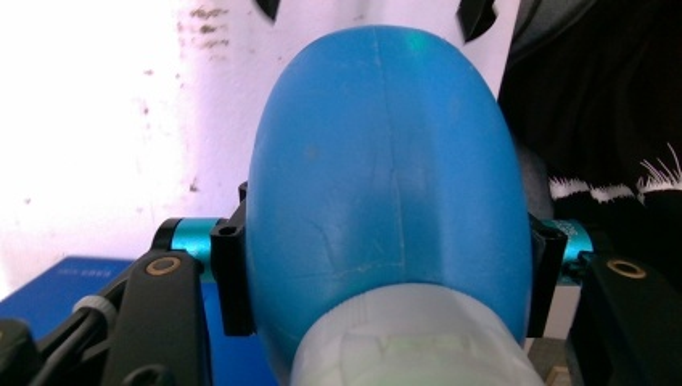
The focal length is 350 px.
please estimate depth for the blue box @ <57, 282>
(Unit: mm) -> About 302 millimeters from the camera.
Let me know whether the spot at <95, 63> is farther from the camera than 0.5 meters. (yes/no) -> No.
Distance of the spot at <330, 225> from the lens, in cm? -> About 6.8 centimeters.
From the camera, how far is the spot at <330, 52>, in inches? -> 3.2 inches, roughly.
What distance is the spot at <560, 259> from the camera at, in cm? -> Estimated at 8.4 centimeters.
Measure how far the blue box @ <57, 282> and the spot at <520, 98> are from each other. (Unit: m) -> My estimate is 0.483 meters.
